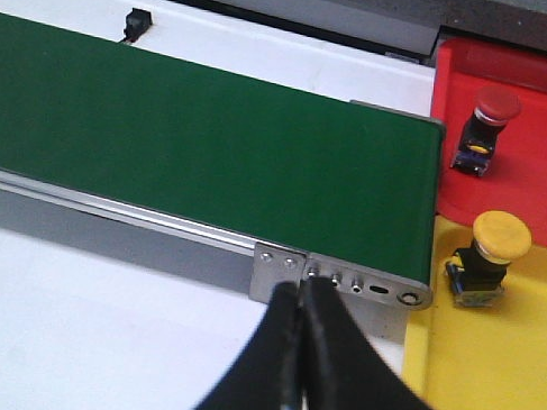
How wide does the red button seen at (497,101) measure?
[A] 1.8 centimeters
[B] 3.5 centimeters
B
How far does the red button seen at (497,101) lie from the point of view of this shot?
[A] 45.1 centimeters
[B] 26.0 centimeters
A
How far back from the lens is the yellow button seen at (503,238)?
[A] 97.4 centimeters
[B] 59.1 centimeters
[C] 35.9 centimeters
C
